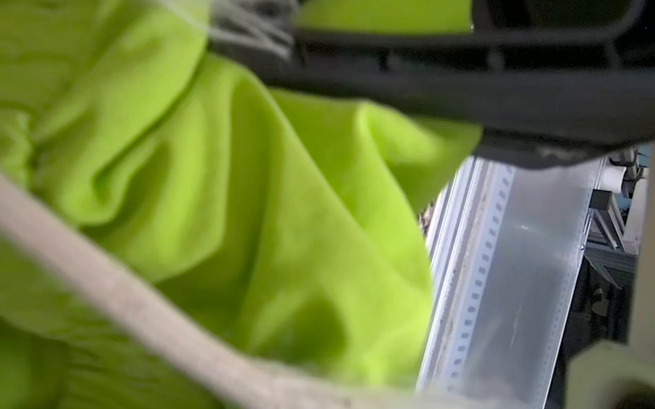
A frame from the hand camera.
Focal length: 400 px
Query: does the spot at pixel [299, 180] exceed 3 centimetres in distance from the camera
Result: yes
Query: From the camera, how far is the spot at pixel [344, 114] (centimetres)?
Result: about 7.0 centimetres
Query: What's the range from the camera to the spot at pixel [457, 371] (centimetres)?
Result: about 34.8 centimetres
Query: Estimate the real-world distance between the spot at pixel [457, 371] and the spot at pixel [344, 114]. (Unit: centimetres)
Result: about 33.2 centimetres
